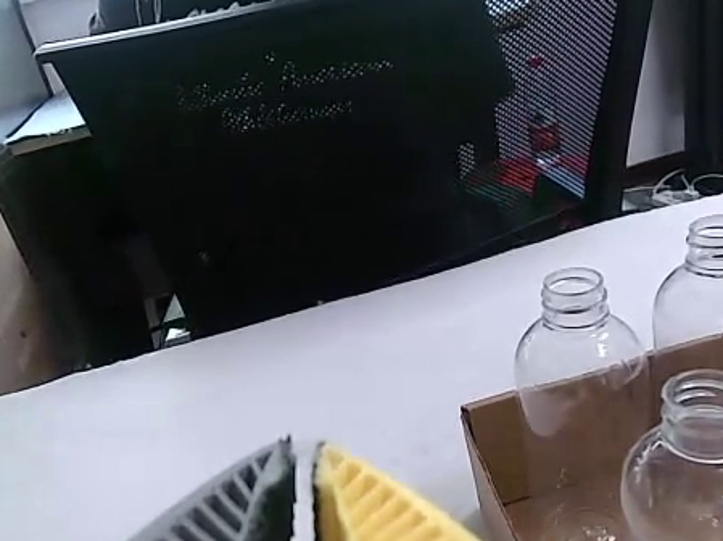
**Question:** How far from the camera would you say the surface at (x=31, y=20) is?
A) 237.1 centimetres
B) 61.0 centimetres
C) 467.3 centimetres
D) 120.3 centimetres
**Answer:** A

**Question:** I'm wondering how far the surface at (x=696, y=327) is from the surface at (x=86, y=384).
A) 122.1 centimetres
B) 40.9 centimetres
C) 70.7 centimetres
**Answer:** B

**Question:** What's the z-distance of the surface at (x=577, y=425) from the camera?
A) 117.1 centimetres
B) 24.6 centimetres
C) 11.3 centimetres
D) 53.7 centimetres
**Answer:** B

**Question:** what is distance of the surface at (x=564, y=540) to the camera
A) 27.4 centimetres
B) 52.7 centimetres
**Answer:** A

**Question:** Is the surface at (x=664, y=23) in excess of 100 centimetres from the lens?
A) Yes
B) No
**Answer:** A

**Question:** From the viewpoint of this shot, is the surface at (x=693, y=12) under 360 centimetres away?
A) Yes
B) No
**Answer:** A

